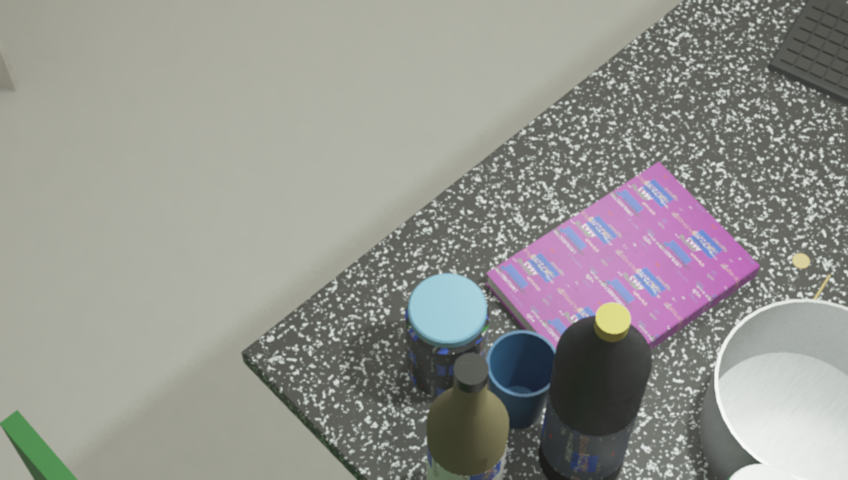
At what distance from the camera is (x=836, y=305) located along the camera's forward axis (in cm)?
150.3

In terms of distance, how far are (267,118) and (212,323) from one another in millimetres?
433

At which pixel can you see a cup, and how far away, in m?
(521, 374), 1.560 m

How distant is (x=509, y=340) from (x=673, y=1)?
1.555 m

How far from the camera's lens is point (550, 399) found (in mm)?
1403

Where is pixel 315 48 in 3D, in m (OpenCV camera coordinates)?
(-0.208, -0.366, 2.836)

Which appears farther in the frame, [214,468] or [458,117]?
[458,117]

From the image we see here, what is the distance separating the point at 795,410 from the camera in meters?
1.565

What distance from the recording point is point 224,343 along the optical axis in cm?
251.7

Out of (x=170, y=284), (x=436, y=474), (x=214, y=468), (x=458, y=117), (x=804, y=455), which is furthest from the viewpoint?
(x=458, y=117)

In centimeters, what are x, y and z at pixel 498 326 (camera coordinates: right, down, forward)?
(8.1, 9.5, 162.0)

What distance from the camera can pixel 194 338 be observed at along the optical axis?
2.522 meters

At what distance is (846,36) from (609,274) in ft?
1.507

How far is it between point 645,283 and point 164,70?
1.446 m

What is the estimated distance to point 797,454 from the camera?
5.053ft

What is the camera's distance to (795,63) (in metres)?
1.784

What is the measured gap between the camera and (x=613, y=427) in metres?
1.375

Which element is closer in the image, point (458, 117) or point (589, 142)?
point (589, 142)
